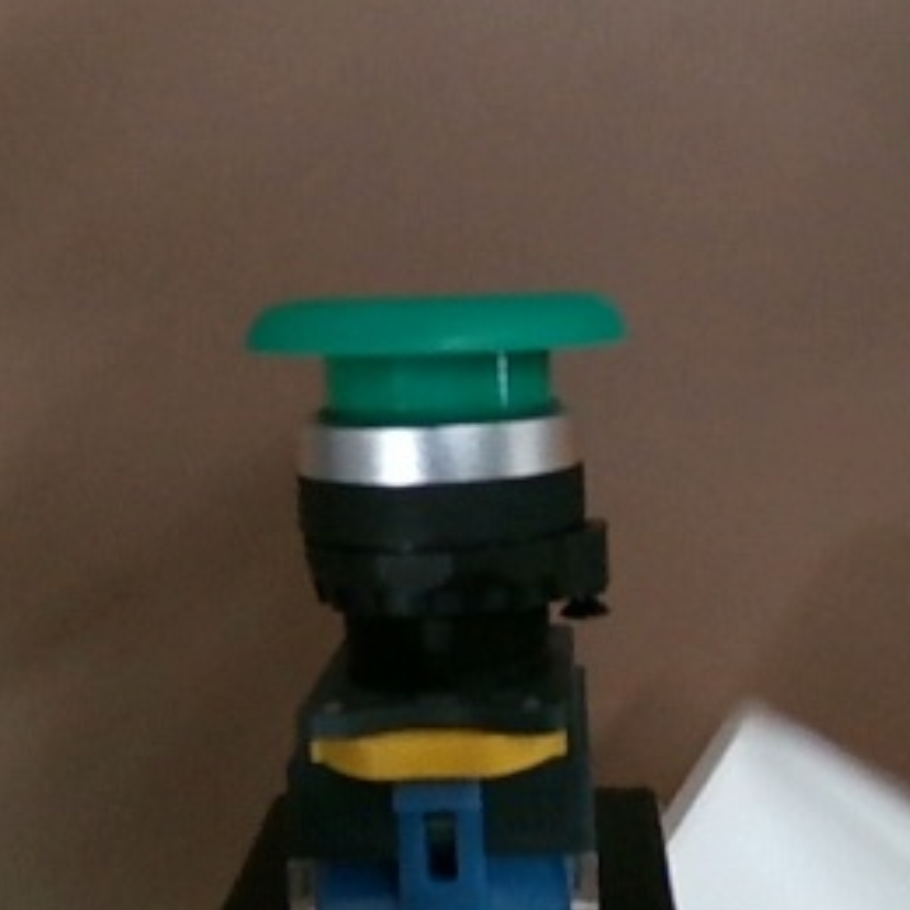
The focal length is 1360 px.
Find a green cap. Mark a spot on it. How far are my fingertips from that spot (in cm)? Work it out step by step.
Where the fingertips would meet: pixel (461, 862), depth ~ 16.4 cm
Green cap: pixel (435, 334), depth ~ 12.7 cm
Ahead = object depth - fingertip depth = 12.7 - 16.4 = -3.7 cm
Right of the fingertips ~ 0.0 cm
Down from the fingertips ~ -6.3 cm
Straight-line distance = sqrt(ahead**2 + right**2 + down**2) = sqrt((-3.7)**2 + 0.0**2 + (-6.3)**2) = 7.3 cm
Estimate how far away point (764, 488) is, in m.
0.371
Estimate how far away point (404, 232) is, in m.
0.353
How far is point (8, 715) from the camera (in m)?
0.362
